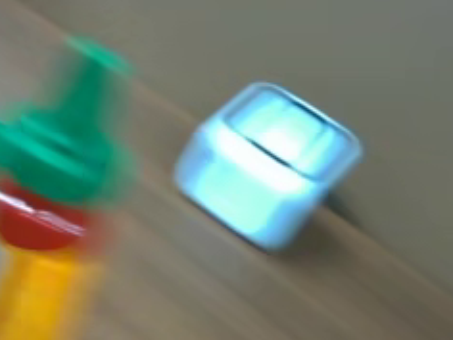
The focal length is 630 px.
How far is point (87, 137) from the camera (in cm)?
19.8
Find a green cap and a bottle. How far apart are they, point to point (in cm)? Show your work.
Green cap: pixel (60, 154), depth ~ 19.6 cm
Bottle: pixel (10, 273), depth ~ 20.8 cm
Difference in the image plane ~ 4.2 cm
Depth difference = 20.8 - 19.6 = 1.2 cm
Total distance = sqrt(difference in the image plane**2 + depth difference**2) = sqrt(4.2**2 + 1.2**2) = 4.4 cm
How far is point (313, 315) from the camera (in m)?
0.466
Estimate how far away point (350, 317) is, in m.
0.485
